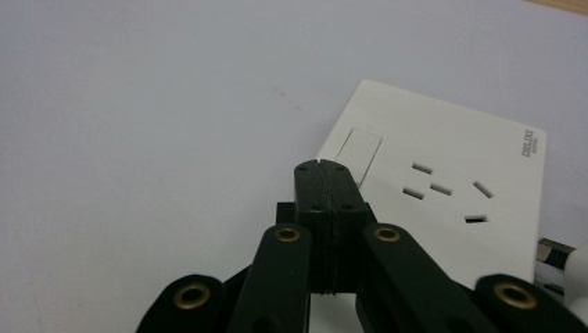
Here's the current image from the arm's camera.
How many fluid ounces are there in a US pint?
There are 16 US fluid ounces in a US pint.

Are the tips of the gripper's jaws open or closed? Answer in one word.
Closed

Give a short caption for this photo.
Gripper above a socket panel

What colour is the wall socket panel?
White

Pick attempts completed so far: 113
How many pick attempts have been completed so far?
113 pick attempts

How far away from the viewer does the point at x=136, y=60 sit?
21.6 centimeters.

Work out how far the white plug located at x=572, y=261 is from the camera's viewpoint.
It's 9.4 centimeters away.

